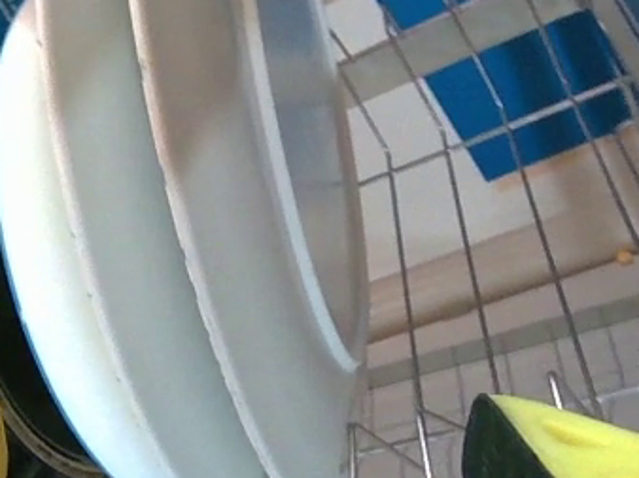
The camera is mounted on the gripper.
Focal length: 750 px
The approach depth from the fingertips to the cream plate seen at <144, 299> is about 5 centimeters.
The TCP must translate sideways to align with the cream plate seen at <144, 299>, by 2 centimeters to the left.
